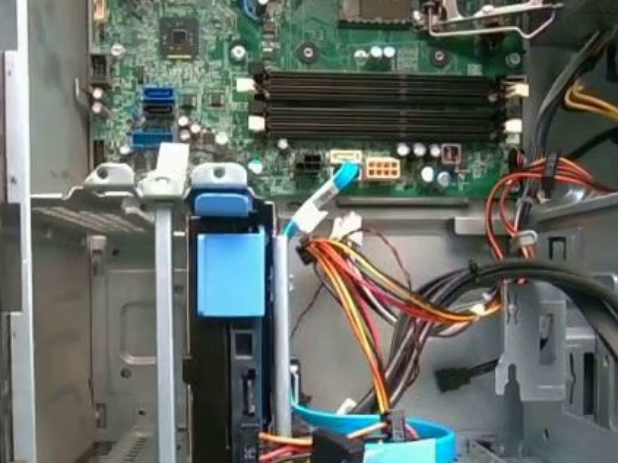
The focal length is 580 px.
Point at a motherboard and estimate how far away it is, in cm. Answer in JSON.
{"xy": [276, 53], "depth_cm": 32.6}
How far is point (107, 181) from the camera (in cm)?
18.1
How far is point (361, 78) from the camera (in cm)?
32.3
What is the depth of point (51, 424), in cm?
24.9
